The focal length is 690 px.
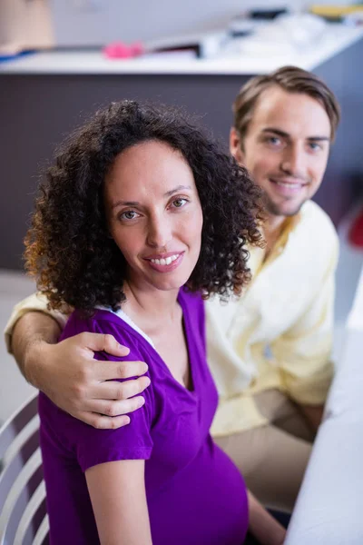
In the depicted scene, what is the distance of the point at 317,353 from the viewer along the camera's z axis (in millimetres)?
1374

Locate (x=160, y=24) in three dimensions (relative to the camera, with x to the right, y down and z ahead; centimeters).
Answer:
(-11, -132, 364)

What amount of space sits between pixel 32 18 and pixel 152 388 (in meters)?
3.32

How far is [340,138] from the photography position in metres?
2.82

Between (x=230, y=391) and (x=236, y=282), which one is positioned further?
(x=230, y=391)

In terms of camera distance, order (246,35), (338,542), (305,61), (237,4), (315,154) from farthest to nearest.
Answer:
(237,4)
(246,35)
(305,61)
(315,154)
(338,542)

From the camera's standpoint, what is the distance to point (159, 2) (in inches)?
141

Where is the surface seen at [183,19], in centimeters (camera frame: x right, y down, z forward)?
(1, -132, 358)

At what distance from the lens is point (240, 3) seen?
3.44 metres

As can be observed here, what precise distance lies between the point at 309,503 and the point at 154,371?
0.25m

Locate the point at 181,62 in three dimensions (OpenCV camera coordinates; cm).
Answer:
(0, -72, 237)

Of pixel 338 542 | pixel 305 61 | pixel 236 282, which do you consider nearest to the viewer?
pixel 338 542

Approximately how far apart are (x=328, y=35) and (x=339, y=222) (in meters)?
0.88

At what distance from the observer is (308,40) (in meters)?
2.53

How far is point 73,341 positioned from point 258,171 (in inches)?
24.0

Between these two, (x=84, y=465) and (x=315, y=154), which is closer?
(x=84, y=465)

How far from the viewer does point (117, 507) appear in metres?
0.79

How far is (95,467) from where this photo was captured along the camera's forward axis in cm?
80

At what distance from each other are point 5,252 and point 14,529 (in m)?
2.09

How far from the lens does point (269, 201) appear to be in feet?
4.25

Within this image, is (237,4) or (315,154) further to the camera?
(237,4)

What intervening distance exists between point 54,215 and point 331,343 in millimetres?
751

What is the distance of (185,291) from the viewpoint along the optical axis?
1067 millimetres
